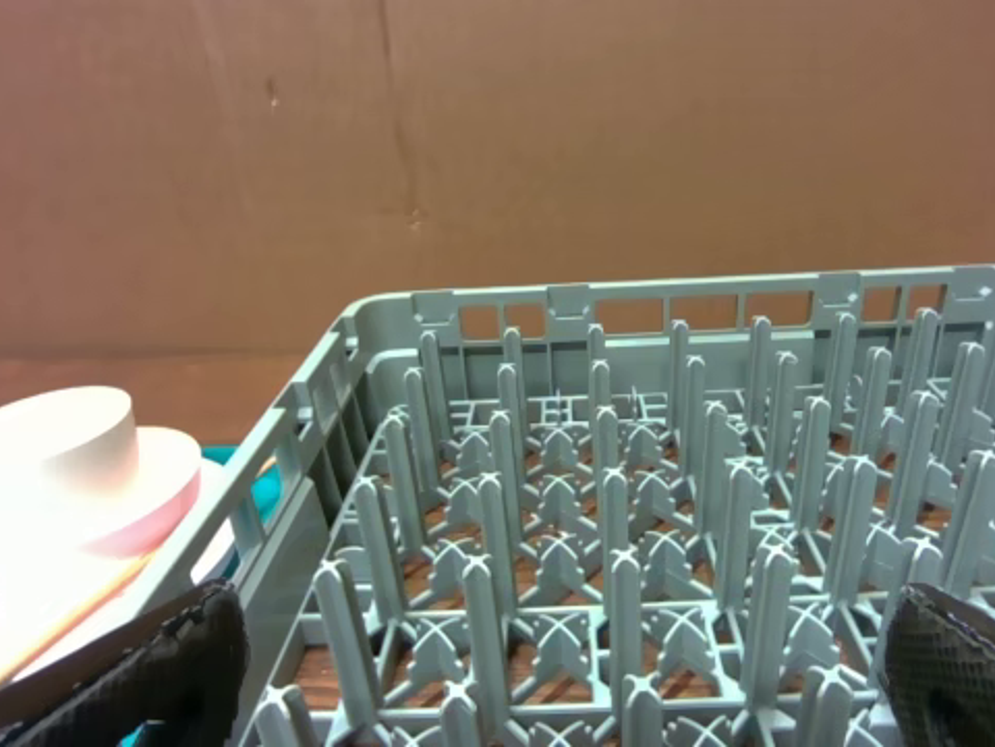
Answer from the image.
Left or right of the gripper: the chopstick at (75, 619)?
left
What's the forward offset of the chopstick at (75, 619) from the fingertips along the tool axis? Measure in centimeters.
15.6 cm
